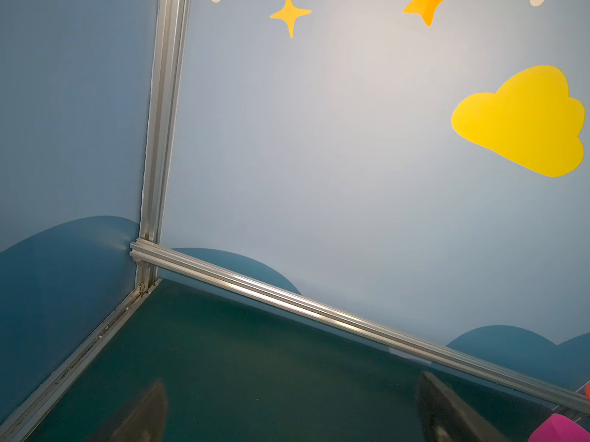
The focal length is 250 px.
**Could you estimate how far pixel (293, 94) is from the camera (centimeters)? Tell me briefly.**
Pixel (293, 94) is at a depth of 44.2cm.

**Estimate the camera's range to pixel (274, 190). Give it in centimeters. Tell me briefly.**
Judging by eye, pixel (274, 190) is 49.7cm from the camera.

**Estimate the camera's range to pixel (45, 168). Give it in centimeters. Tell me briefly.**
The distance between the lens and pixel (45, 168) is 28.7cm.

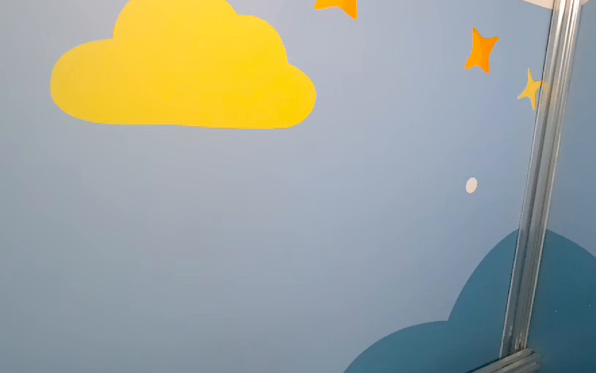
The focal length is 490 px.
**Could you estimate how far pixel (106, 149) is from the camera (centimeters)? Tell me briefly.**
Pixel (106, 149) is at a depth of 49.0cm.

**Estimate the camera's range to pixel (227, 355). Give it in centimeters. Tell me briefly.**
Judging by eye, pixel (227, 355) is 60.3cm from the camera.

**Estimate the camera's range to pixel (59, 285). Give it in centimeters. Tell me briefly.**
The distance between the lens and pixel (59, 285) is 50.0cm.

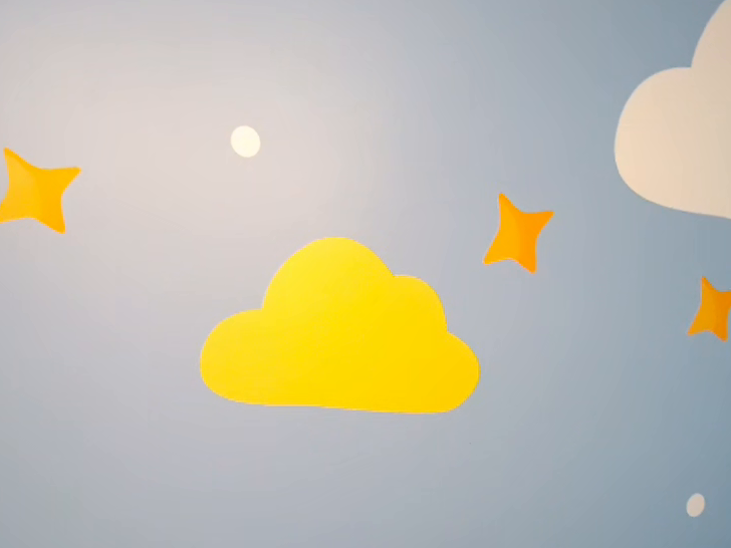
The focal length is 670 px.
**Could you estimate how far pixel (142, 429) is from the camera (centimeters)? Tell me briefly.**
Pixel (142, 429) is at a depth of 48.5cm.

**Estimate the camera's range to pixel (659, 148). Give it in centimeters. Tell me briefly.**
Judging by eye, pixel (659, 148) is 70.9cm from the camera.

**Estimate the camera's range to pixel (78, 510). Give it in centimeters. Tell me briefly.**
The distance between the lens and pixel (78, 510) is 46.1cm.

